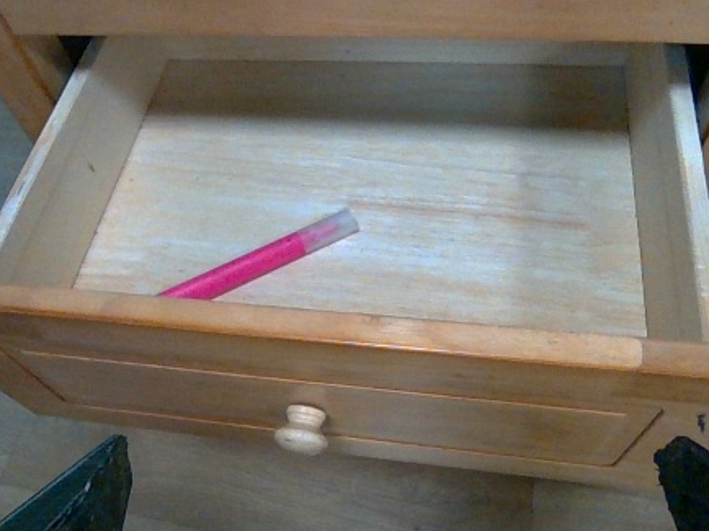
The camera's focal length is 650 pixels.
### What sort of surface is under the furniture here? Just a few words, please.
A greyish wood-look floor

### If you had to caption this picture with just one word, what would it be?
Drawer

### Along the viewing direction, how far away is the open drawer at [347, 356]?
24.3 cm

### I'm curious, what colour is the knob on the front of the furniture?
The knob is a pale cream colour.

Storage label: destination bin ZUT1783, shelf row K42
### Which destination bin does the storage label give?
The label gives destination bin ZUT1783.

### What distance separates the point at [5, 337] from the camera?
28.0 cm

### distance from camera to the pink marker at [260, 260]?
37.7 cm

